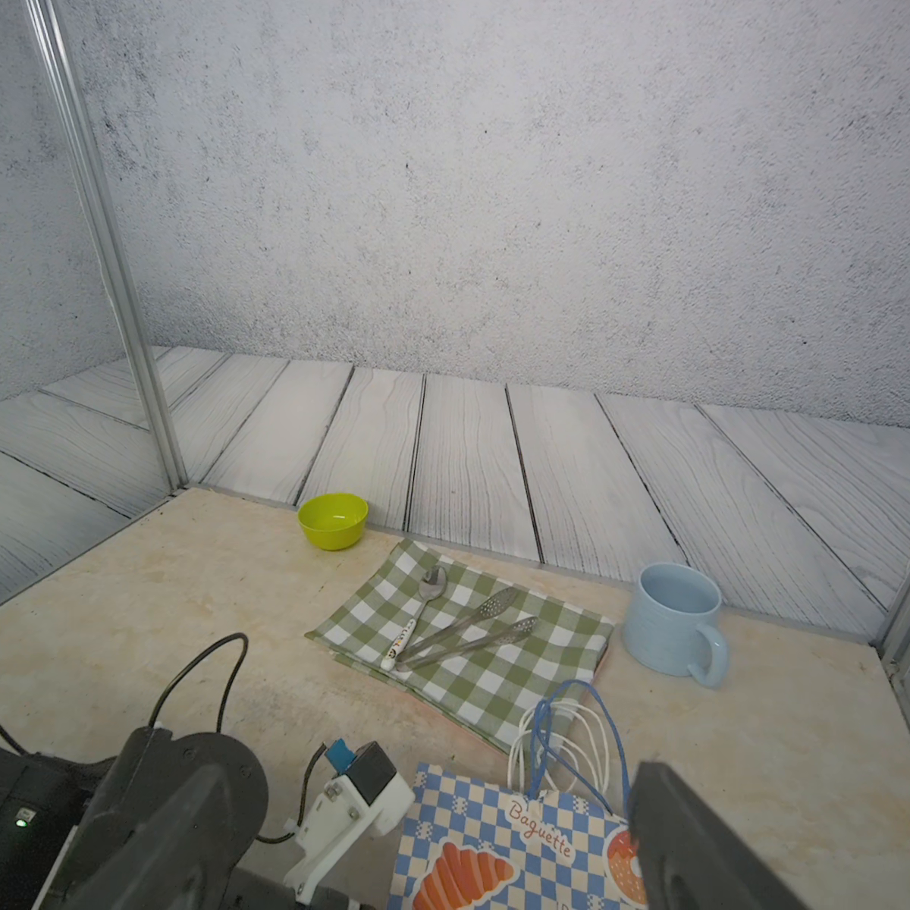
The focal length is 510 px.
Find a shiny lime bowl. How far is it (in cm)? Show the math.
Location: (331, 516)
Edges: (299, 521), (365, 521)
Span in the image = 365 - 299 = 66 px
True span ≈ 10.1 cm
Depth = focal length × true span / span in the image = 510 × 10.1 / 66 = 78.0 cm
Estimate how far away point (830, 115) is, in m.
0.464
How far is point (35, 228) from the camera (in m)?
0.716
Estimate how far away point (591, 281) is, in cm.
61.3
